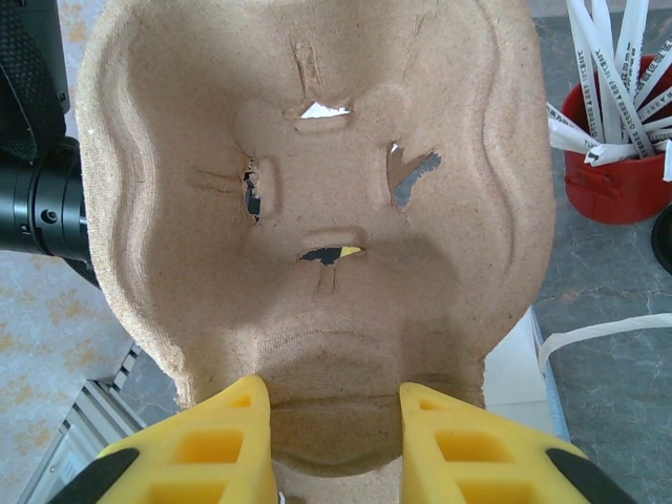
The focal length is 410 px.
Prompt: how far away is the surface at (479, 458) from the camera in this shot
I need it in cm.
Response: 7.1

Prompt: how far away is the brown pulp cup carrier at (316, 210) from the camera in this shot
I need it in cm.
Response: 12.2

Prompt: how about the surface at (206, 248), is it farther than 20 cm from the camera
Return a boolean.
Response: False

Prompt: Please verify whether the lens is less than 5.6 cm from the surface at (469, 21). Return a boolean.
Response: False

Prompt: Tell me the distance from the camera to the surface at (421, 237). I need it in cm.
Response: 11.5

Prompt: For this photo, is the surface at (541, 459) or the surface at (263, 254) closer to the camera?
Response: surface at (541, 459)

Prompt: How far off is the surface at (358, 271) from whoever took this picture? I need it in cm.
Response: 11.1

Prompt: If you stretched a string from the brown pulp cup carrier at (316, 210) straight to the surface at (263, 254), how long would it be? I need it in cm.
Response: 2.0

